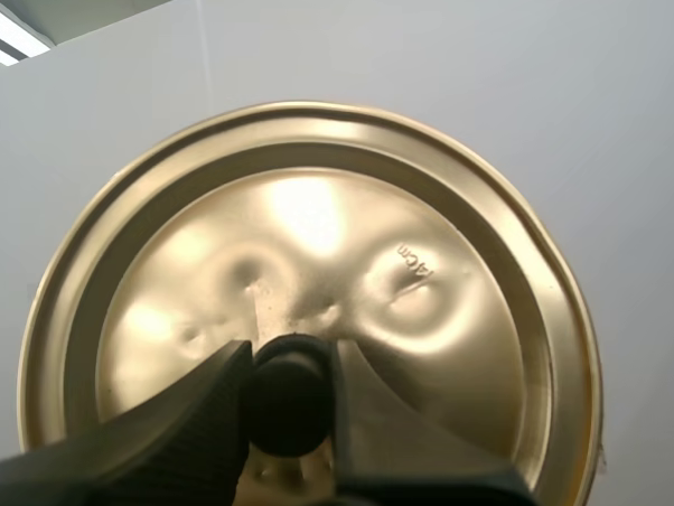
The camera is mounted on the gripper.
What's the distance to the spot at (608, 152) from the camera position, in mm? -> about 273 mm
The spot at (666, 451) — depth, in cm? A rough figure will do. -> about 24 cm
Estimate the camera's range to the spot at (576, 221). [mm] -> about 268 mm
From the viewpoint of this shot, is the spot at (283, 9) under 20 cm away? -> no
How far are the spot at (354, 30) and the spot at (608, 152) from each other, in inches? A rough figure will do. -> about 7 in
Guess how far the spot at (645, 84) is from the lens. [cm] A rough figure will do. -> about 28 cm
